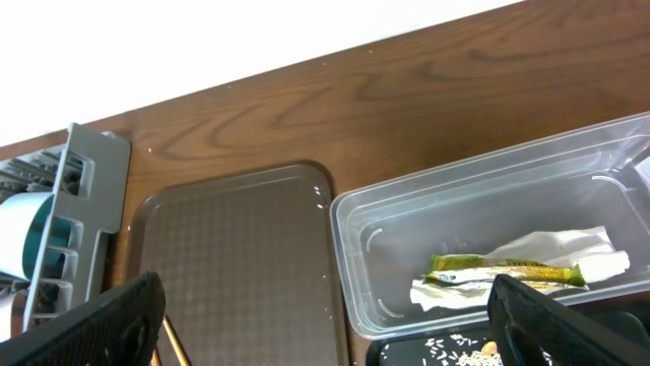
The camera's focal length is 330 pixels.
What's the 3D distance the spot at (133, 190) to the spot at (532, 131)?
A. 74 inches
B. 41 inches
C. 12 inches
D. 22 inches
D. 22 inches
Which one is farther, camera-wise: the spot at (454, 22) or the spot at (332, 242)?
A. the spot at (454, 22)
B. the spot at (332, 242)
A. the spot at (454, 22)
Guess how far the spot at (295, 248) is from the lens.
A. 25 inches
B. 16 inches
C. 11 inches
B. 16 inches
Determine whether the spot at (344, 49) is positioned at a distance of less than 42 inches from the camera.
A. No
B. Yes
B. Yes
Estimate the distance from the camera to the spot at (532, 131).
A. 9 inches
B. 15 inches
B. 15 inches
What's the z-distance of the spot at (133, 190) from the camera?
A. 73 inches
B. 20 inches
C. 137 inches
D. 39 inches
B. 20 inches
